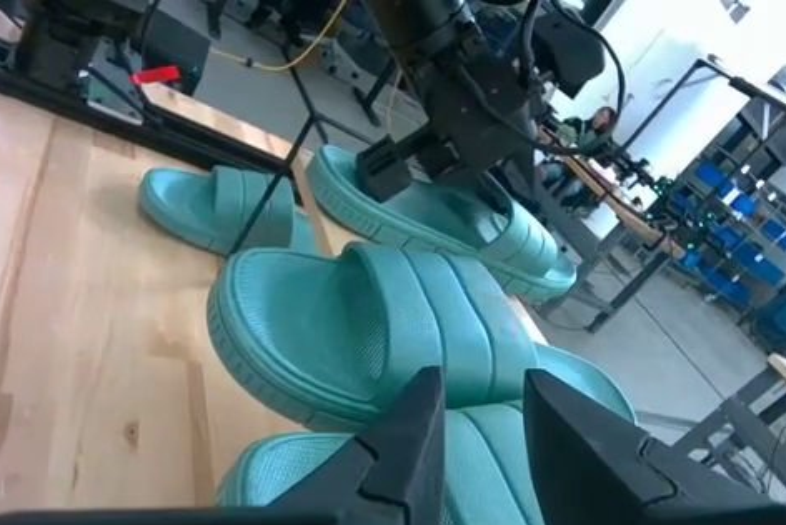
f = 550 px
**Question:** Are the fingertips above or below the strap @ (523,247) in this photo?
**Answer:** below

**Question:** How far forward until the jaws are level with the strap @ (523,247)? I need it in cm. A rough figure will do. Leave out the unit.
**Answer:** 32

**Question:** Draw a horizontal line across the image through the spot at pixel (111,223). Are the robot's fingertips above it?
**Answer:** no

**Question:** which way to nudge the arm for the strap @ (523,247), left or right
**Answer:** right

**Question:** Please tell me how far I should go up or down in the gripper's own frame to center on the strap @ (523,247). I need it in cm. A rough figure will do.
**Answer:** down by 6

